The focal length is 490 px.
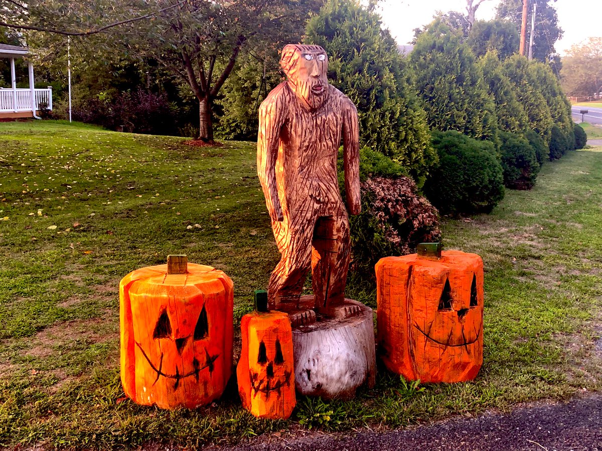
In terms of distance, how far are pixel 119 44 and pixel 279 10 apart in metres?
5.56

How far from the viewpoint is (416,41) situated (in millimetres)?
10711

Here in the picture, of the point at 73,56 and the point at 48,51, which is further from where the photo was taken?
the point at 48,51

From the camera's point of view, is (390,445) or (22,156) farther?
(22,156)

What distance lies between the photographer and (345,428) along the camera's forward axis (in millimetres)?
2834

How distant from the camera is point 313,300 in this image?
11.8 ft

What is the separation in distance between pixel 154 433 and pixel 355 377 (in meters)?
1.25

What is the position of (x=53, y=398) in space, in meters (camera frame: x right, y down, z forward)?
(-1.54, 1.08, 3.08)

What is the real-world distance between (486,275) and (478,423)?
308 centimetres

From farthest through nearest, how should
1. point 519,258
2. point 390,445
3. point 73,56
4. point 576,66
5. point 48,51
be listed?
point 576,66 → point 48,51 → point 73,56 → point 519,258 → point 390,445

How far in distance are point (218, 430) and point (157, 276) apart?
970 millimetres

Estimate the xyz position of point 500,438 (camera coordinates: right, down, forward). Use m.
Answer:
(1.12, 1.19, 2.77)

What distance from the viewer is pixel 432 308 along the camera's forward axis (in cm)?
317

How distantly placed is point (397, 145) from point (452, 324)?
13.3 ft

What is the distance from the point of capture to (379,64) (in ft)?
21.2

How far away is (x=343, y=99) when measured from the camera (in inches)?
129

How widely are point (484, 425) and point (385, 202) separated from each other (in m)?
2.72

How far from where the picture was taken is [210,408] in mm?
2961

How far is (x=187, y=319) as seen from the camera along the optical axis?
2.80m

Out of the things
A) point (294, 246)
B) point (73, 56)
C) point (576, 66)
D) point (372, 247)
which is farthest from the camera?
point (576, 66)

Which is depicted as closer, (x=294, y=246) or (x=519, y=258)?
(x=294, y=246)

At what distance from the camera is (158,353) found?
9.25 feet

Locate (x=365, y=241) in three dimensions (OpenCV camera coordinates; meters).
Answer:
(0.67, 0.17, 5.10)
